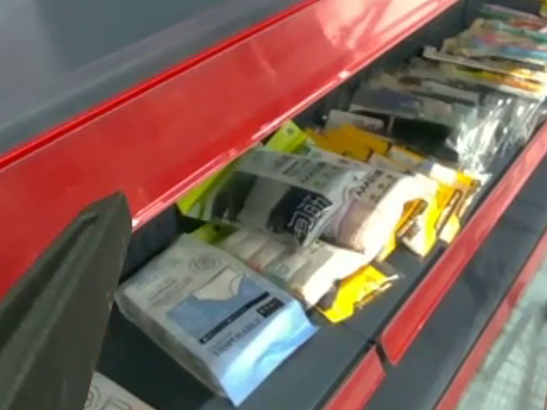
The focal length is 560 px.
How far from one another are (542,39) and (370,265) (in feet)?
2.339

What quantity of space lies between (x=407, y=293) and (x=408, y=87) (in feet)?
1.330

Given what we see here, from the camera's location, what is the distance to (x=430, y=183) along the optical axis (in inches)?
27.69

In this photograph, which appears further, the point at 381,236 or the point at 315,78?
the point at 381,236

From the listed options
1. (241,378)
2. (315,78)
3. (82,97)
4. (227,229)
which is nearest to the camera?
(82,97)

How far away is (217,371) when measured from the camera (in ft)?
1.723

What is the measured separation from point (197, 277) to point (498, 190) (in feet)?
1.449

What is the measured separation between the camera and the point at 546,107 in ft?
2.989

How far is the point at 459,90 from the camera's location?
887mm

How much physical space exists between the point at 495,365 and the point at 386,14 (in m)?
1.020

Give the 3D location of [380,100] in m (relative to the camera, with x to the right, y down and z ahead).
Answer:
(0.170, -0.162, 0.879)

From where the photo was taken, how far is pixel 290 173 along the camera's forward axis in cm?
68.9

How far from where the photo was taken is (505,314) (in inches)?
44.00

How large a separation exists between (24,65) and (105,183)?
50mm

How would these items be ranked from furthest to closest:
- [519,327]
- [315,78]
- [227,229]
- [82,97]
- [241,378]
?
[519,327], [227,229], [241,378], [315,78], [82,97]

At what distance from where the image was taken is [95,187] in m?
0.179

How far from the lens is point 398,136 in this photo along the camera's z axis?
810mm

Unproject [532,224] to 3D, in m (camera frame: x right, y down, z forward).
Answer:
(0.605, 0.045, 1.262)

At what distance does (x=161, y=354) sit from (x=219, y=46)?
0.446 metres

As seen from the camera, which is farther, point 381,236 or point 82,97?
point 381,236

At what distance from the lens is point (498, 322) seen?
1093 millimetres

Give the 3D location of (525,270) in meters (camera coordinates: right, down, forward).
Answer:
(0.553, 0.143, 1.180)
